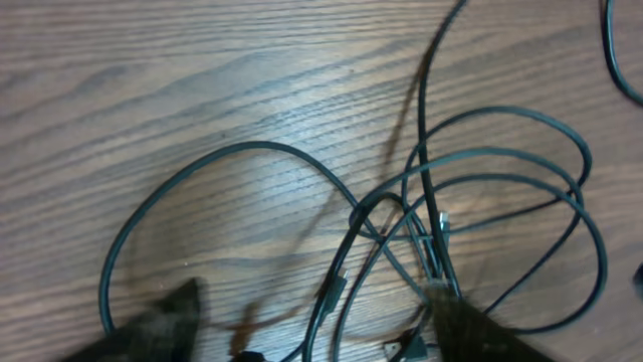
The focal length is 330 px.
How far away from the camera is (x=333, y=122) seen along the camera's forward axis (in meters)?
0.219

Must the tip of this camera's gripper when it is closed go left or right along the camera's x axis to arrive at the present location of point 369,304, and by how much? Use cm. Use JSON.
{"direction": "right", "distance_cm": 3.4}

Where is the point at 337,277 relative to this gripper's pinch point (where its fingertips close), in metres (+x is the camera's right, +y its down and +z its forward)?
(0.011, 0.031, 0.126)

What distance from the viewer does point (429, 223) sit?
0.784ft

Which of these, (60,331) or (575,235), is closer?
(60,331)

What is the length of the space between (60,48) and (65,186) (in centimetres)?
7.7

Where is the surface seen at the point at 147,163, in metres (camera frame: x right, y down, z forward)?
(-0.105, -0.011, 0.194)

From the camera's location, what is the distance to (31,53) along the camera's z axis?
0.178 meters

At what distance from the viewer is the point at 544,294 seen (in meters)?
0.268

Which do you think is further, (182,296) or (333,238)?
(333,238)

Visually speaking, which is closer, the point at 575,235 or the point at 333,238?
the point at 333,238

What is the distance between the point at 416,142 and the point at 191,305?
7.51 inches

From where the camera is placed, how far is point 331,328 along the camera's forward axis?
0.742 feet

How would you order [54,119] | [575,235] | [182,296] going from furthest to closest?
[575,235] > [54,119] > [182,296]

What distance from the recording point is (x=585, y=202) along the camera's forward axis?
0.273m

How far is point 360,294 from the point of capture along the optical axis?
23.0 centimetres

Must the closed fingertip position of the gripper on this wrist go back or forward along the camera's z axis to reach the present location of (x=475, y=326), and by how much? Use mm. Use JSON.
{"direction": "back", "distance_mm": 27}

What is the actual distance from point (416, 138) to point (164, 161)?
168 millimetres

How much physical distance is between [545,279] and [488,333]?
257 mm

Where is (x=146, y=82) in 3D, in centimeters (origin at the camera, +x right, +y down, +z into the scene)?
(-10.4, -5.8, 19.2)

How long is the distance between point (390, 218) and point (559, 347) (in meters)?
0.196

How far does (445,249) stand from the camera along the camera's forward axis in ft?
0.737

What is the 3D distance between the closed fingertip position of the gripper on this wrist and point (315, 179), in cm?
12.8

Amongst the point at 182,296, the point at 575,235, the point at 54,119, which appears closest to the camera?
the point at 182,296

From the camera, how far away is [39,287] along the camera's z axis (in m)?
0.184

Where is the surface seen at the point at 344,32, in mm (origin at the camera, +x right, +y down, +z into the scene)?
(14, -100, 218)

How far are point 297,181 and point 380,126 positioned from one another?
69 mm
